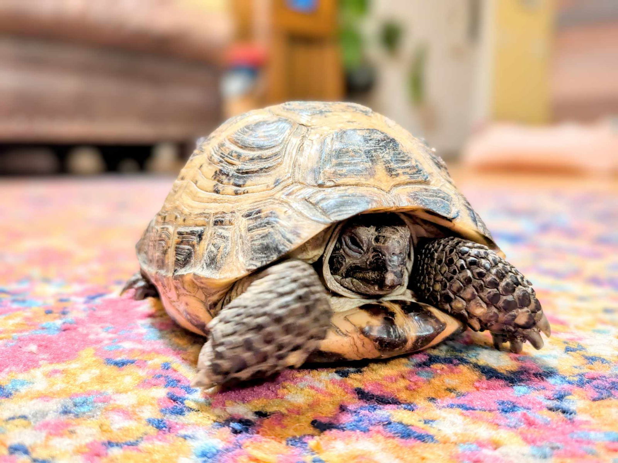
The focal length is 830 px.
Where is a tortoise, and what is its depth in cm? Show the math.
Pixel: (324, 246)
Endpoints: (148, 228), (528, 280)
Span in pixels = √((528 − 148)² + (280 − 228)²) = 384 px
Physical span ≈ 13.5 cm
Distance = focal length × physical span ÷ span in pixels = 830 × 13.5 ÷ 384 = 29.2 cm
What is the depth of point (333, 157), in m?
0.29
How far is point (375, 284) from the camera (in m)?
0.29
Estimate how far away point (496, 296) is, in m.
0.29
